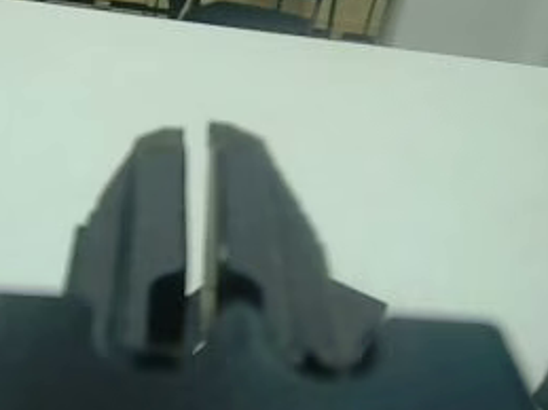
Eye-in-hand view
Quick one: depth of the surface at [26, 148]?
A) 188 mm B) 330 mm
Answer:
B
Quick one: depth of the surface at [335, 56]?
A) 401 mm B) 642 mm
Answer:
B
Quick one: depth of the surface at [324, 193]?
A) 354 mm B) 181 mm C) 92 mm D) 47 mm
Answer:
A
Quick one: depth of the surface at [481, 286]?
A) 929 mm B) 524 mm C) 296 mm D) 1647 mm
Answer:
C
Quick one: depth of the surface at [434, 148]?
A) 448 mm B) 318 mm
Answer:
A
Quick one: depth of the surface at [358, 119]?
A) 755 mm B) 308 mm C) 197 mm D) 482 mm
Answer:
D
